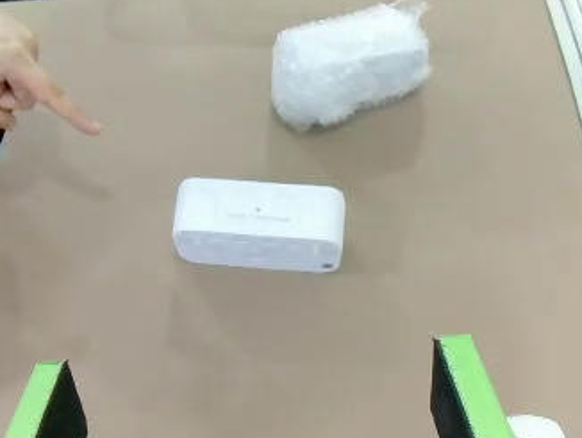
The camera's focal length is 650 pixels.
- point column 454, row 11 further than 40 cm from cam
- Yes
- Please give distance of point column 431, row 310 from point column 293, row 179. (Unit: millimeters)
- ~173 mm
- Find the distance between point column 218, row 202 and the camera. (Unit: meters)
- ~0.505 m
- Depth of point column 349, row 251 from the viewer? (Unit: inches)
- ~22.3 in
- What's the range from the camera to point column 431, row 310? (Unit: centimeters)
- ~53.9 cm
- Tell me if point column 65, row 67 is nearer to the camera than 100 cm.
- Yes
